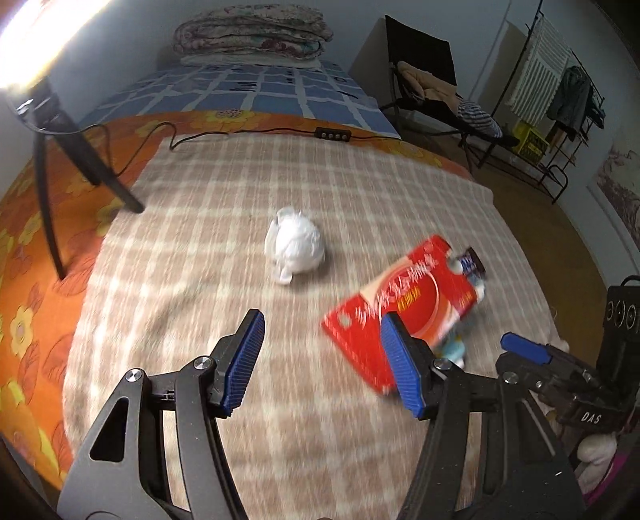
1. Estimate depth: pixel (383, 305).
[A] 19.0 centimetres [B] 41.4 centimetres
[A]
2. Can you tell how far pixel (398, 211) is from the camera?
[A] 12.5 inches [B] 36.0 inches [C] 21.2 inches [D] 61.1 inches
[A]
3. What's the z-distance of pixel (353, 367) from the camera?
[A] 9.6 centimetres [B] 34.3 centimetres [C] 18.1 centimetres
[C]
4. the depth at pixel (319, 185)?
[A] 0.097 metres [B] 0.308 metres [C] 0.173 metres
[B]
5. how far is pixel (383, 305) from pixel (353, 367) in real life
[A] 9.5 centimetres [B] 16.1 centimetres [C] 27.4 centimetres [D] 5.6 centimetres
[D]
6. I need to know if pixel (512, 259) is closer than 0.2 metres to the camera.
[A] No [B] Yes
[A]
